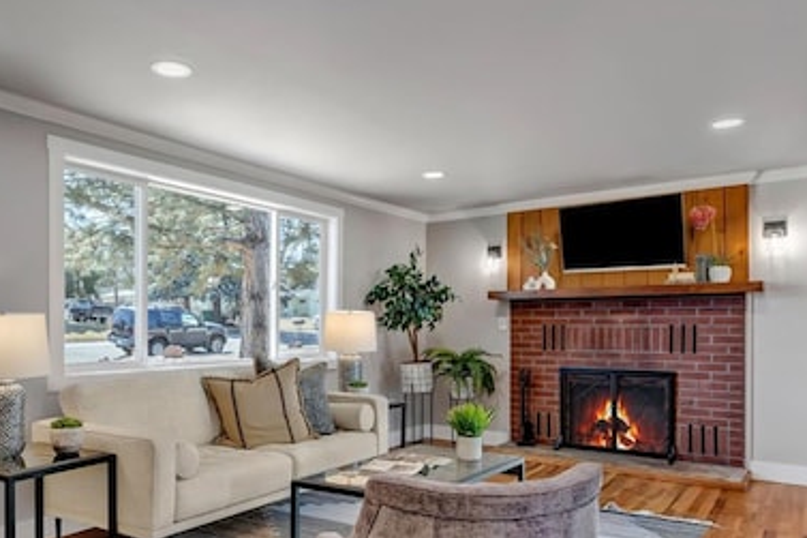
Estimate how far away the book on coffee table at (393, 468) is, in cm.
348.2
